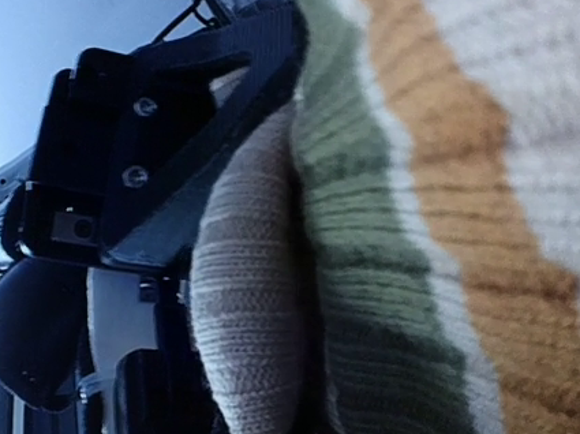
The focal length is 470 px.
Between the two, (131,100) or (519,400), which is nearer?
(519,400)

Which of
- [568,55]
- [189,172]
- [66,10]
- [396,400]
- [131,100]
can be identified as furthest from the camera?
[66,10]

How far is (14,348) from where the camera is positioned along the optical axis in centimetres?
16.7

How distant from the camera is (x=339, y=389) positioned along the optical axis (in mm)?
80

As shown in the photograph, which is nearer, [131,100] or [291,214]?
[291,214]

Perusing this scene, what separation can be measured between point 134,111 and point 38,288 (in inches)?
3.92

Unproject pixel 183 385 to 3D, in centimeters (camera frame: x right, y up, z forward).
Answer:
(-2.9, -4.7, 12.3)

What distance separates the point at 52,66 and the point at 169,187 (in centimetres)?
84.4

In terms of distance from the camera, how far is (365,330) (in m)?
0.07

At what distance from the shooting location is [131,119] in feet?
0.43

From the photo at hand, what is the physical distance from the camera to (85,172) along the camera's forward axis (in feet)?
0.43

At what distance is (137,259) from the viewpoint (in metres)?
0.13

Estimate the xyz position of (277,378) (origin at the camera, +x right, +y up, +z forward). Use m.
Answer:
(-0.002, -0.027, 0.075)

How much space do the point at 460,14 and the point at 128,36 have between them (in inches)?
34.71

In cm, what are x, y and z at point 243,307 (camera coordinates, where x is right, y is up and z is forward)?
(-0.8, -1.5, 7.6)

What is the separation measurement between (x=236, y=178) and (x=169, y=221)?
0.04 meters

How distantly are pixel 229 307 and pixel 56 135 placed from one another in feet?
0.31

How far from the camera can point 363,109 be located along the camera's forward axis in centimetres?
6.1

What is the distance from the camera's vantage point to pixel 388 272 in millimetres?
63

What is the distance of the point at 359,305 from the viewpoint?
0.229 feet

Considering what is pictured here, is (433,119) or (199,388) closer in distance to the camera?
(433,119)

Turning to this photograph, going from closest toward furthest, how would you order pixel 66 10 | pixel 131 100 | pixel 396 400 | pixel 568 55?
pixel 568 55 → pixel 396 400 → pixel 131 100 → pixel 66 10
